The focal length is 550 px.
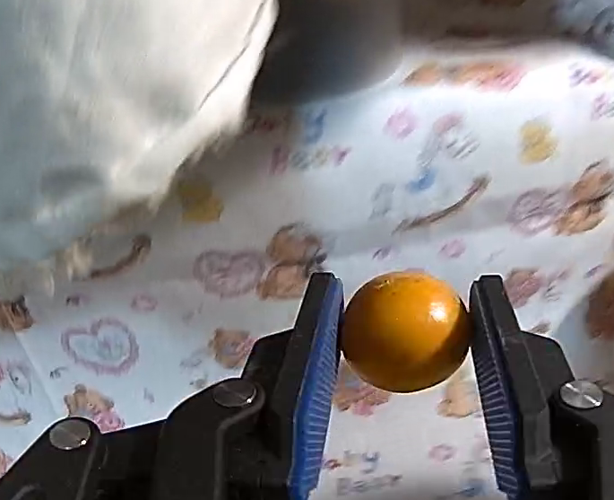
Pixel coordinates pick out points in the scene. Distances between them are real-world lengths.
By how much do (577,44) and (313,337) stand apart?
19.3 cm

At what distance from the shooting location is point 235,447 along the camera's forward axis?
0.267 feet

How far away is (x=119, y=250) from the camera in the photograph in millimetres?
206

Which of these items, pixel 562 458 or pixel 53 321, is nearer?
pixel 562 458

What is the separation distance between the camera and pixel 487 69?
203 millimetres

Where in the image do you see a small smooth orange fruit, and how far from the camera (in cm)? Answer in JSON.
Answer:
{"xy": [402, 331], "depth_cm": 11.1}

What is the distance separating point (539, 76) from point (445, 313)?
0.432 ft

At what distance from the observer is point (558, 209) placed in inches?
8.84

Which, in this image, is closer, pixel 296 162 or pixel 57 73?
pixel 57 73

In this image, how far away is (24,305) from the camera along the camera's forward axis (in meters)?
0.22

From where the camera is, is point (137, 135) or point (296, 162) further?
point (296, 162)

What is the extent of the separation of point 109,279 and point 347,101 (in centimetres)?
11.8

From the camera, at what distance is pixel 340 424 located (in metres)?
0.25

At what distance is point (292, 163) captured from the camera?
0.641ft

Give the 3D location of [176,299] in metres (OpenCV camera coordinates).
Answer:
(-0.054, 0.021, 0.222)

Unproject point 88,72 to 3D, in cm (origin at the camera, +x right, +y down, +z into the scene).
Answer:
(-3.4, -2.5, 7.6)

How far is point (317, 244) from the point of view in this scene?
0.21 m

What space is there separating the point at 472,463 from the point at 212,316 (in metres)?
0.13
